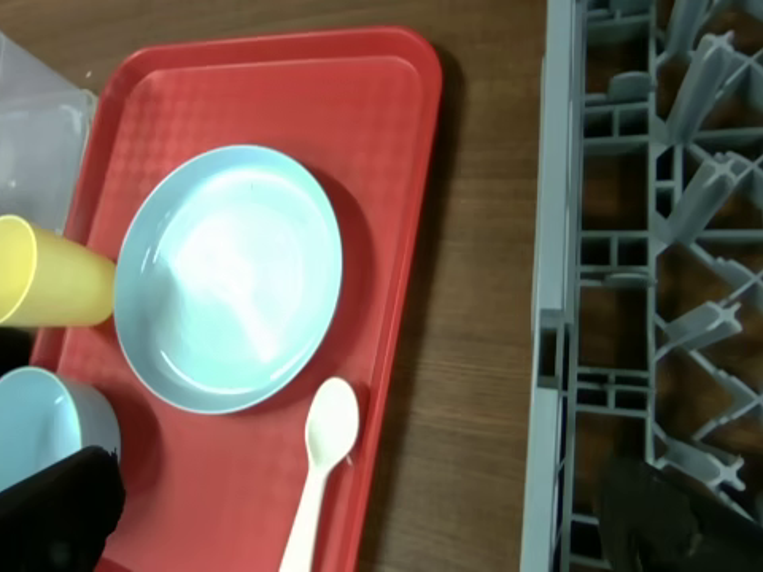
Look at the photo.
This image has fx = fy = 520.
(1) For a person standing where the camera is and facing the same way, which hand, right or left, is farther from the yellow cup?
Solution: right
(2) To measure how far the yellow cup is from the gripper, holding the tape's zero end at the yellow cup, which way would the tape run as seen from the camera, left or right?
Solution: right
